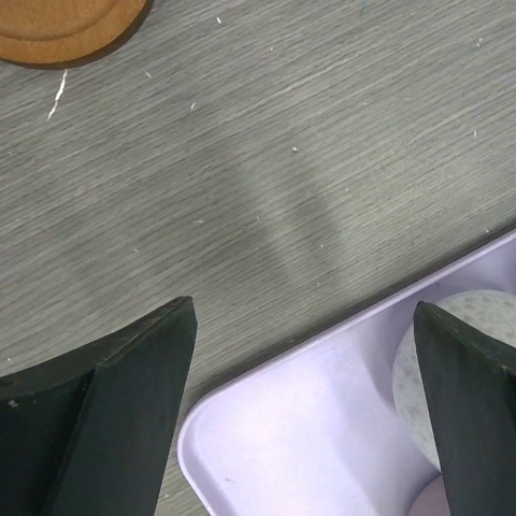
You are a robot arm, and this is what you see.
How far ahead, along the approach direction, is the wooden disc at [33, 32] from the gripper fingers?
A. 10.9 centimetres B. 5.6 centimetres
A. 10.9 centimetres
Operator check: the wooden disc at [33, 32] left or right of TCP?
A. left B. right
A. left
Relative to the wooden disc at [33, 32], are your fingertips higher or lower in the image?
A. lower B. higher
A. lower
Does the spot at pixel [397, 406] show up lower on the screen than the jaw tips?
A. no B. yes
B. yes
